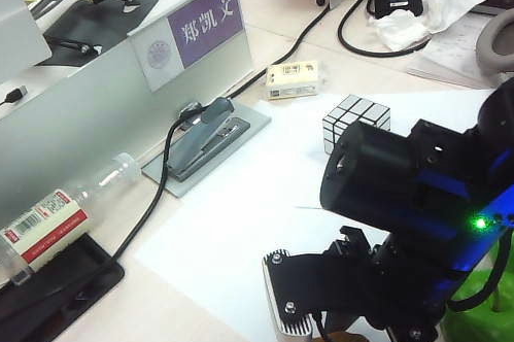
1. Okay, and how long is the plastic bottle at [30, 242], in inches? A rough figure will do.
about 8 inches
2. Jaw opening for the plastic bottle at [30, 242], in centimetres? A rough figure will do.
about 6 centimetres
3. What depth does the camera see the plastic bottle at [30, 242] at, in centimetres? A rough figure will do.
about 53 centimetres
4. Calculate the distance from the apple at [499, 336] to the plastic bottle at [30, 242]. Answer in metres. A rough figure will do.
about 0.47 metres
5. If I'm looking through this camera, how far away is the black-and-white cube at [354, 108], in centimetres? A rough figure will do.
about 57 centimetres
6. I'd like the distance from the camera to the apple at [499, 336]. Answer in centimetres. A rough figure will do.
about 36 centimetres
